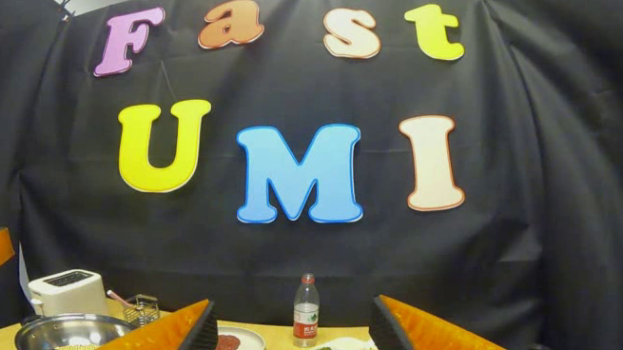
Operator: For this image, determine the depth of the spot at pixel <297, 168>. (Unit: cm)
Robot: 83.3 centimetres.
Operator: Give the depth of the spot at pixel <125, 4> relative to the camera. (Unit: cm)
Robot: 100.5 centimetres.
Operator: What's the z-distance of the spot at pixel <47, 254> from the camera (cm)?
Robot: 79.4 centimetres.
